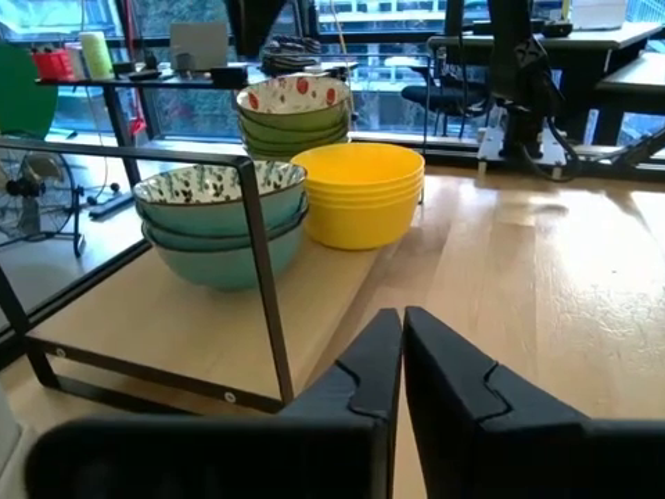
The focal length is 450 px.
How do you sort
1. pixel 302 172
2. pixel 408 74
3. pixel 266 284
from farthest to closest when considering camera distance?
pixel 408 74 > pixel 302 172 > pixel 266 284

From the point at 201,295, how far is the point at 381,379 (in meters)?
0.292

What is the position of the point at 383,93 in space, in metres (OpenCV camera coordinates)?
(0.362, -1.108, 3.191)

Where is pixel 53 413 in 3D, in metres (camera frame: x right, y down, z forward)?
(-0.185, 0.109, 0.303)

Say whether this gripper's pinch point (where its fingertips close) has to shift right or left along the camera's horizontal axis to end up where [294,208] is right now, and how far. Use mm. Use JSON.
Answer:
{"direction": "left", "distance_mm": 41}

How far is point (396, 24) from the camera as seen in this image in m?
3.012

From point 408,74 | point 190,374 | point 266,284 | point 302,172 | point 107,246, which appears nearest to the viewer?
point 266,284

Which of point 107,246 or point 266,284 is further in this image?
point 107,246

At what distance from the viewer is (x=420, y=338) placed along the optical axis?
0.085m

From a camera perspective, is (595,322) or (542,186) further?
(542,186)

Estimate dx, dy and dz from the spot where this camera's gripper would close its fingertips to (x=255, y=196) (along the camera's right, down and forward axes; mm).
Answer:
(-48, -43, 85)

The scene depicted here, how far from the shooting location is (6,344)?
34.3 cm

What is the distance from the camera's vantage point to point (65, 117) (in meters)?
3.700

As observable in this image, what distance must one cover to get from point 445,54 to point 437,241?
889 millimetres

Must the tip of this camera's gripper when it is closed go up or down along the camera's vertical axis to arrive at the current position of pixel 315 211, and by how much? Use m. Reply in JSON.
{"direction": "up", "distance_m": 0.051}

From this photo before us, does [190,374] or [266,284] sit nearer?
[266,284]

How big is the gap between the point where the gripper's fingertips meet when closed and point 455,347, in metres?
0.029

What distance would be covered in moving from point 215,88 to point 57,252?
1222 millimetres

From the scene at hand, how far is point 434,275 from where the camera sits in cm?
43.8

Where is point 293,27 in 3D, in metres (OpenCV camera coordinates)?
(-0.276, -1.568, 3.186)

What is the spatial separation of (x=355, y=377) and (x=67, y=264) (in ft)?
8.487

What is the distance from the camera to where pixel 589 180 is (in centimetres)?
63.8

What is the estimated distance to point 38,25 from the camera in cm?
361.7

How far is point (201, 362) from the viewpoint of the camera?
0.274 meters

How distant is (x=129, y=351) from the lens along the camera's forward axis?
11.30 inches

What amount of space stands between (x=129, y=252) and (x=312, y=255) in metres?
0.204

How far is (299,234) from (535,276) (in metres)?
0.242
